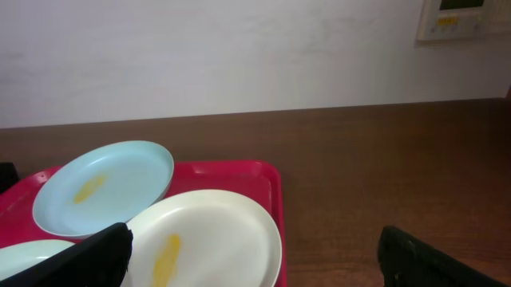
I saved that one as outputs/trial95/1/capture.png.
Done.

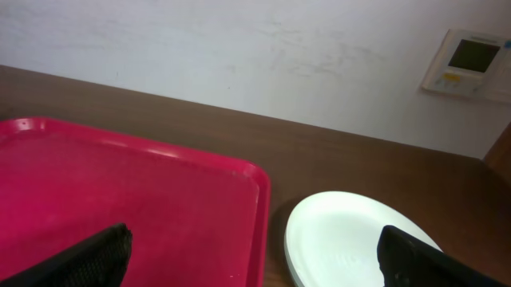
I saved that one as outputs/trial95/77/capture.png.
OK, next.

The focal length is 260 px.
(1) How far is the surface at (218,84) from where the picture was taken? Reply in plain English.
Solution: Roughly 60.5 cm from the viewpoint.
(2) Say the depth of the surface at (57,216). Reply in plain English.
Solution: It's 28.0 cm away.
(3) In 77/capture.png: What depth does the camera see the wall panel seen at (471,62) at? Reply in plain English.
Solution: That's 53.3 cm.
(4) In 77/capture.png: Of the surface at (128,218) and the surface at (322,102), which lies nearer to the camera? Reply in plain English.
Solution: The surface at (128,218) is nearer the lens.
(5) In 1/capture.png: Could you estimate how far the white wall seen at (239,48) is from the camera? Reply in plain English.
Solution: About 55.7 cm from the camera.
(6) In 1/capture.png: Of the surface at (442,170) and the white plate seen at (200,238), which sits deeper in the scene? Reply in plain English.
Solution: The surface at (442,170) is the more distant one.
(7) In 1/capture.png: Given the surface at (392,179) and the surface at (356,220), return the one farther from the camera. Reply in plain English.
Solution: I think the surface at (392,179).
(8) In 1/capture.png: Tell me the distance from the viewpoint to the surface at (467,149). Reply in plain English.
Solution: It's 42.8 cm away.
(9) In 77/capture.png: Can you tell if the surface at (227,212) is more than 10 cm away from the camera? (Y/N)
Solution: Y
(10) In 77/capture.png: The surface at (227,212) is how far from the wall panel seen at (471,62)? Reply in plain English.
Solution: ~58.6 cm
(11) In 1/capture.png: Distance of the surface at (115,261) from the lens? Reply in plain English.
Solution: Approximately 8.5 cm.
